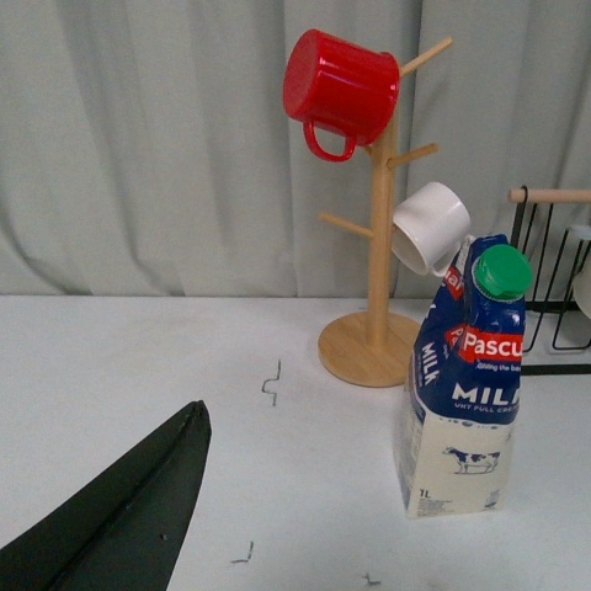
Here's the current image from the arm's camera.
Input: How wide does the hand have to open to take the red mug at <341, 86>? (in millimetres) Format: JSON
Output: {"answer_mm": 89}
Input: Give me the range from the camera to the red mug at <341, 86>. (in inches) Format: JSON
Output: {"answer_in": 13.9}
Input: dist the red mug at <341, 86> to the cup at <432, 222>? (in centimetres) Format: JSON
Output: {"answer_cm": 15.9}
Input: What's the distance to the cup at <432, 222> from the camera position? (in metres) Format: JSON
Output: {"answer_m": 0.464}
